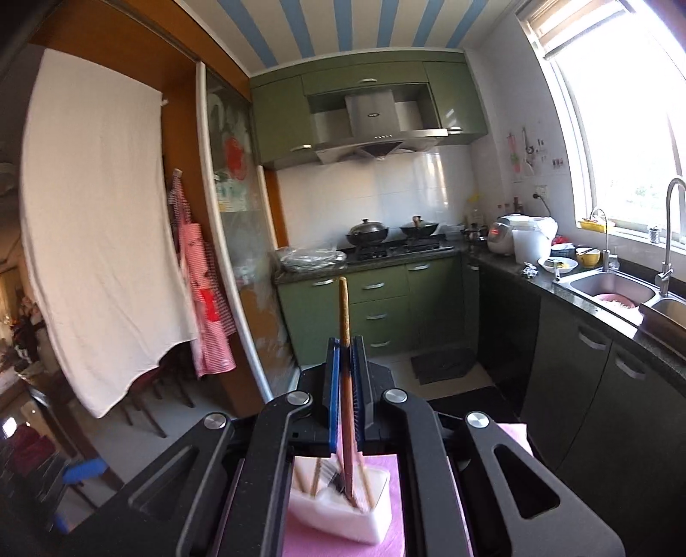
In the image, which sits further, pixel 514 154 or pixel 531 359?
pixel 514 154

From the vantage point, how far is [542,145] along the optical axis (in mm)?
1101

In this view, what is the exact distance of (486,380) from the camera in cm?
143.5

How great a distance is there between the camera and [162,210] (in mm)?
1094

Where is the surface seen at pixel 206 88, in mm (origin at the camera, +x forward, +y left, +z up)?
(972, 710, 1024)

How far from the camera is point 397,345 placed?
1888mm

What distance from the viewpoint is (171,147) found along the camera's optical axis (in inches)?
42.25

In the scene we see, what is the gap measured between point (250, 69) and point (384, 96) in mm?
1055

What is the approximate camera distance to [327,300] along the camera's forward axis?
5.938 feet

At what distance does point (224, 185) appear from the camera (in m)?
1.27

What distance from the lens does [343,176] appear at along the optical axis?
2100mm

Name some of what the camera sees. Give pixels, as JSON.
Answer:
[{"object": "dark-tipped chopstick", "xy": [344, 317]}, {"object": "holder", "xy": [343, 510]}]

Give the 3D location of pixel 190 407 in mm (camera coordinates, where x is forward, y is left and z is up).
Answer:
(1656, 1175, -975)

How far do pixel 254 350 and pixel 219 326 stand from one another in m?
0.22

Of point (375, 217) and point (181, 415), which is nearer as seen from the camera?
point (181, 415)

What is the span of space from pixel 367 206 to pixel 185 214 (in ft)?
4.77

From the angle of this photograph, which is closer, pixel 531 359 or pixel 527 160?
pixel 531 359

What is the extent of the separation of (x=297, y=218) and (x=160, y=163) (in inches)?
50.77
